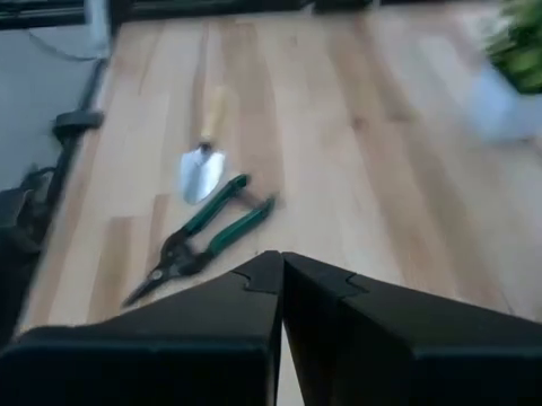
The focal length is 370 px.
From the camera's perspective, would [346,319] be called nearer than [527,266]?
Yes

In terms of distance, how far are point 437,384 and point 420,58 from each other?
0.569 meters

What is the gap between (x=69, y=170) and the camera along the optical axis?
0.392 meters

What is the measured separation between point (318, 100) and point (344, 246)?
21.2 centimetres

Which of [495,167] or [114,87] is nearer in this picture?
[495,167]

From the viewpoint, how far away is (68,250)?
13.00 inches

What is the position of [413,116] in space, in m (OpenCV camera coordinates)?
(0.169, -0.103, 0.449)

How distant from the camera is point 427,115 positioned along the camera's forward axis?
451 millimetres

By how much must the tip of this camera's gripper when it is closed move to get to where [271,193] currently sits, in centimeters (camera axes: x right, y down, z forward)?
(-0.3, -2.9, 26.5)

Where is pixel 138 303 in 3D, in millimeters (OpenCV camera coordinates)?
(-111, 84, 299)

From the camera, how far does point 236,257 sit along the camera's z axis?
0.329m

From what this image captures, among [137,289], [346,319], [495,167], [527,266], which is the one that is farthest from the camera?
[495,167]

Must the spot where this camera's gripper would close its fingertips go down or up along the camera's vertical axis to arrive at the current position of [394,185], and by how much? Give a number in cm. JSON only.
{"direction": "up", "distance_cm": 3.7}

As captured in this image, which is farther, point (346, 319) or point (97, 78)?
point (97, 78)

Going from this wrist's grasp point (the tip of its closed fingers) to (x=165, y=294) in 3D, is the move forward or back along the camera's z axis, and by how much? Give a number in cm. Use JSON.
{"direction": "forward", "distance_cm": 19.5}

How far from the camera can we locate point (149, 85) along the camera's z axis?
488 millimetres

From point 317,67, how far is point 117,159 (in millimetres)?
295

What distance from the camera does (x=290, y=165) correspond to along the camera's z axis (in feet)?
1.308

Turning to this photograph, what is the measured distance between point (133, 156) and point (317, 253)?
23.2 cm

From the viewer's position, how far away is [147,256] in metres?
0.327

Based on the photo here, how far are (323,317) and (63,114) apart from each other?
47.2cm

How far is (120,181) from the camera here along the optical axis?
1.256 ft

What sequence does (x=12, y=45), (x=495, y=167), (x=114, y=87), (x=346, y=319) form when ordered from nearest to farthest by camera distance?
(x=346, y=319)
(x=495, y=167)
(x=114, y=87)
(x=12, y=45)

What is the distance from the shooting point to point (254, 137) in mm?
426

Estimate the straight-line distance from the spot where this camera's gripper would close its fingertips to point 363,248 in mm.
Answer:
241

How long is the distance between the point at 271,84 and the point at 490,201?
290 millimetres

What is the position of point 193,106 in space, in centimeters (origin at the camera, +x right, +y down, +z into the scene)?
(-9.8, -12.2, 45.9)
